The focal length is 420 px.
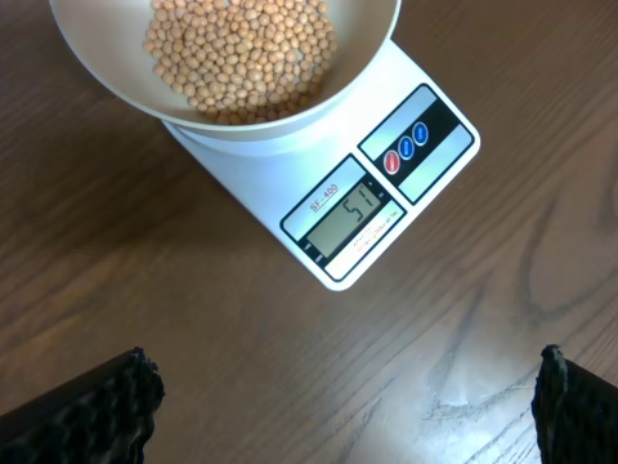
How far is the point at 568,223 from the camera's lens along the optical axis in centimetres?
29.2

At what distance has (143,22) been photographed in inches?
10.18

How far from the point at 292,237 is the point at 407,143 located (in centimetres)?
10.0

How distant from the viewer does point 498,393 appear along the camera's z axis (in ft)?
0.906

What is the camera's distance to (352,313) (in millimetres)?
283

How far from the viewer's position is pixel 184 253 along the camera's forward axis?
0.945ft

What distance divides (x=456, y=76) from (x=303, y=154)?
13.7 cm

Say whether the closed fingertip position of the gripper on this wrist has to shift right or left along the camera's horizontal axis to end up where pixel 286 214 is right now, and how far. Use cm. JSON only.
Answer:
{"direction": "left", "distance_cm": 2.2}

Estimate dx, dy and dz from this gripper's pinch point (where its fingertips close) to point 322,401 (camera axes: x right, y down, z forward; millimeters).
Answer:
(1, 78, 181)

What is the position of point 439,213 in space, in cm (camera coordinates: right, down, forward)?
(9.4, -1.3, 29.2)

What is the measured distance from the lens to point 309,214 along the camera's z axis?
0.888ft

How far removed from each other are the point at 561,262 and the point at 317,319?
0.183 m

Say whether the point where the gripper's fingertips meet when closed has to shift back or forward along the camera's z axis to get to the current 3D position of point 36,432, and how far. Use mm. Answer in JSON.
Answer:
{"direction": "back", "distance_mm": 27}

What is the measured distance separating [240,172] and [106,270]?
0.110 metres

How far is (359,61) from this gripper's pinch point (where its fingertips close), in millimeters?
177

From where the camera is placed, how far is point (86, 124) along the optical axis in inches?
11.78

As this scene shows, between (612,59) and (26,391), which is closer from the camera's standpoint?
(26,391)

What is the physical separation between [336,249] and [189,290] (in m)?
0.101

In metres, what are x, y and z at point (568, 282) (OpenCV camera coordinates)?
(0.189, 0.037, 0.286)

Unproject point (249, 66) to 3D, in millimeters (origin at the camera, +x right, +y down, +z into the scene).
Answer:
(-35, -99, 254)

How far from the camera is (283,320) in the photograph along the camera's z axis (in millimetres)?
282

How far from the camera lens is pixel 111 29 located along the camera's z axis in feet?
0.774

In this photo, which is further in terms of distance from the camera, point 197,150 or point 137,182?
point 137,182

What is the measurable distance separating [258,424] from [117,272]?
135 millimetres

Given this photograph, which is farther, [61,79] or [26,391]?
[61,79]
